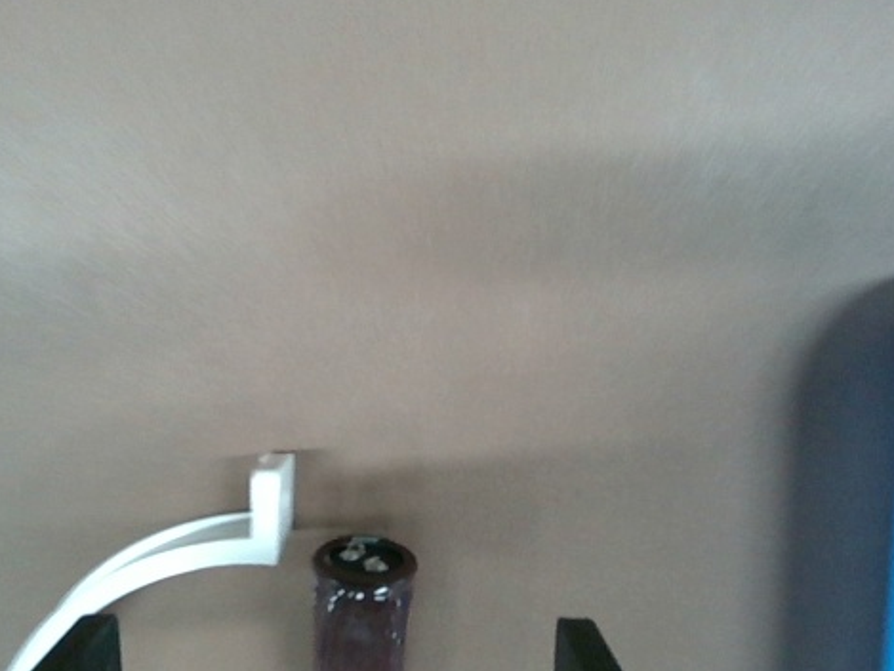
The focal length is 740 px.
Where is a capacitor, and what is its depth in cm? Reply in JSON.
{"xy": [363, 662], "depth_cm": 20.2}
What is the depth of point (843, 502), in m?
0.22
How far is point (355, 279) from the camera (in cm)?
20.6
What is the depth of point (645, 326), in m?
0.21
